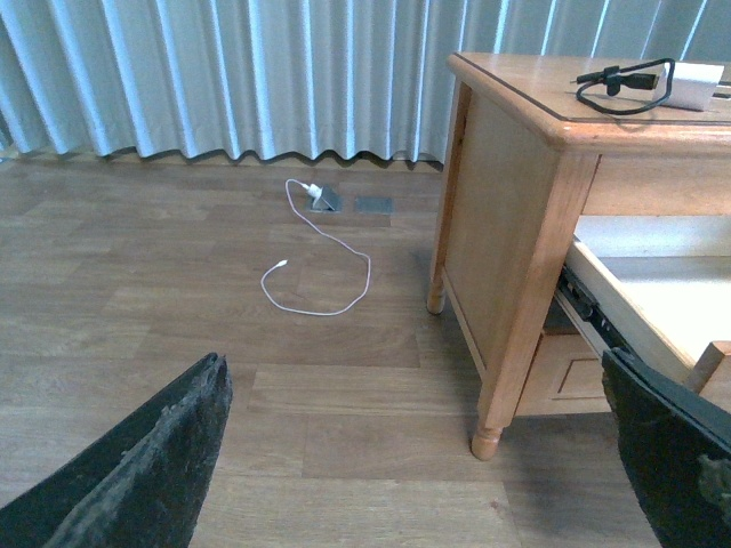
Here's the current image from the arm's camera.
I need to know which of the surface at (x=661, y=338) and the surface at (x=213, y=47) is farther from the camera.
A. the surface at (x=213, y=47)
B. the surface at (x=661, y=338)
A

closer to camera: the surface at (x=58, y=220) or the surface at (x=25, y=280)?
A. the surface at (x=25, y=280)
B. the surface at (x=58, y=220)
A

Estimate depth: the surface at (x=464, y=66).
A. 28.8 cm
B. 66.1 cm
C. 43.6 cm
B

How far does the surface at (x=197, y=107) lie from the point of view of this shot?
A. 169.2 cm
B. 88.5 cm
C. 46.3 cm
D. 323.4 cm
A

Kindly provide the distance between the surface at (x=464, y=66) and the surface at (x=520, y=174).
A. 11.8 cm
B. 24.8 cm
B

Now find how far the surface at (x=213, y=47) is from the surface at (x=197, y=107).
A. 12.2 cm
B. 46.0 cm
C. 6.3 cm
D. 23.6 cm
D

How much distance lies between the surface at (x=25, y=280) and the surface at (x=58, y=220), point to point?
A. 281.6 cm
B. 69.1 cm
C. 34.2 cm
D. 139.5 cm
C

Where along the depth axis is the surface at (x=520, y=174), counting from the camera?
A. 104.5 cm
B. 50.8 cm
B

